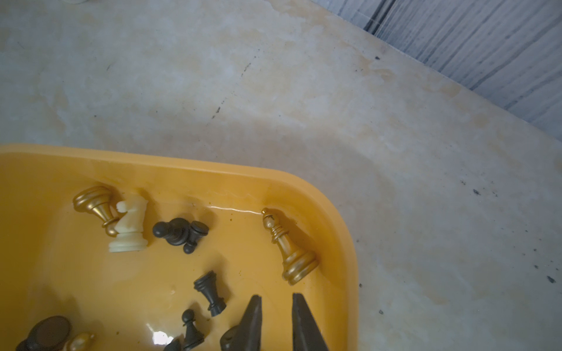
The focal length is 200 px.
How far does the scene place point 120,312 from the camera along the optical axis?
15.7cm

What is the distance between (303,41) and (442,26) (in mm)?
131

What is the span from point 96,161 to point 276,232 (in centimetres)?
12.7

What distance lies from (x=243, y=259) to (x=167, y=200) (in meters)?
0.08

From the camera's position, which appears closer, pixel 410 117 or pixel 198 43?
pixel 410 117

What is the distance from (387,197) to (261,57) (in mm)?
181

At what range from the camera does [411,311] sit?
0.15 m

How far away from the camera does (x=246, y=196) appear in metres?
0.15

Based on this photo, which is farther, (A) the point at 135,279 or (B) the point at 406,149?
(B) the point at 406,149

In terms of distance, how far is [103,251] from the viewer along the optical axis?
0.547 ft

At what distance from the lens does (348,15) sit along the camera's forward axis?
0.725 feet

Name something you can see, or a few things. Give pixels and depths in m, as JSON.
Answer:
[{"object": "gold bishop", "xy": [287, 246], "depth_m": 0.154}]

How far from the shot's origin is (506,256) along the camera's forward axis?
0.531 feet

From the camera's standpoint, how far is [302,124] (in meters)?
0.19

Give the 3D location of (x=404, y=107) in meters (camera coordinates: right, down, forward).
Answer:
(0.125, -0.070, 0.194)

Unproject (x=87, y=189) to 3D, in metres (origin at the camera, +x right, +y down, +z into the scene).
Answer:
(-0.151, 0.005, 0.157)

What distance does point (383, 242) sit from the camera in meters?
0.17

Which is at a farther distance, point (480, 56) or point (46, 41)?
point (46, 41)
